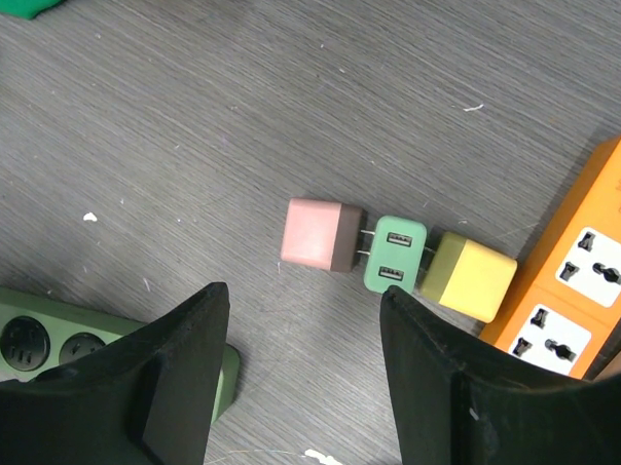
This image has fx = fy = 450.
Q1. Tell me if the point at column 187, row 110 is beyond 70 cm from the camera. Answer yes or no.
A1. No.

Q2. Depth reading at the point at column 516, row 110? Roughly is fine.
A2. 28 cm.

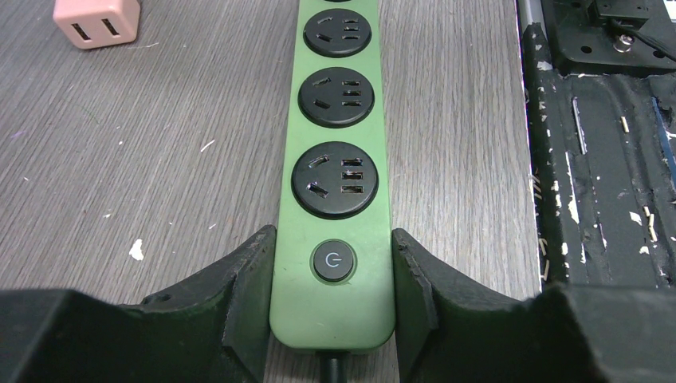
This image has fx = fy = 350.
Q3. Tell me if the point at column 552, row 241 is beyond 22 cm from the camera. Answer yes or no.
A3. No.

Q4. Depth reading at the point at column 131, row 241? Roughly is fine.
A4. 17 cm.

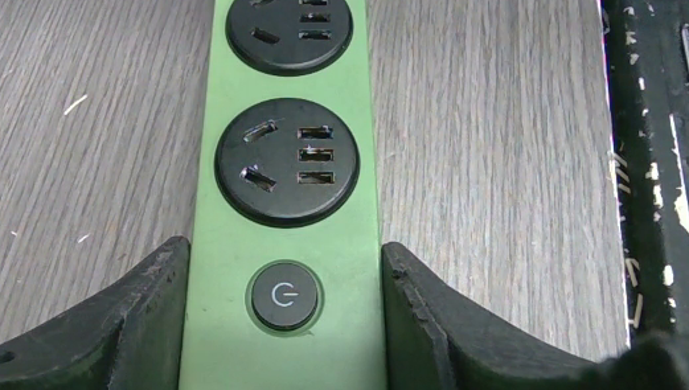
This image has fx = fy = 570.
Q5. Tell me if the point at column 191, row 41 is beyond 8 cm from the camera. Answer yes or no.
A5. Yes.

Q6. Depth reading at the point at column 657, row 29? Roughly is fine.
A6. 21 cm.

